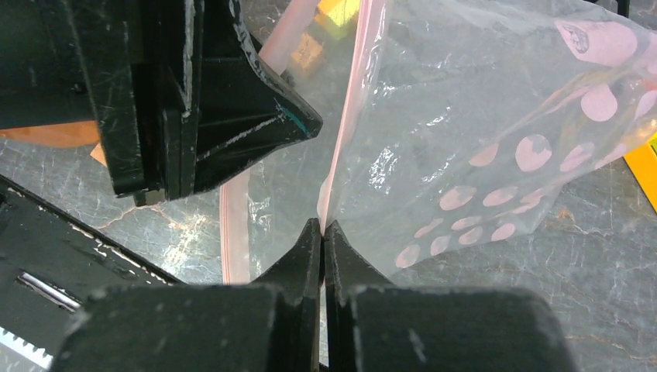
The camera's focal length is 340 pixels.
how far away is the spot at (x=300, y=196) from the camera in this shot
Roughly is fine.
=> about 35 cm
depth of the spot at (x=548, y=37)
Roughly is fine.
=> about 26 cm
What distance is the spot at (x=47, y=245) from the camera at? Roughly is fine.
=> about 33 cm
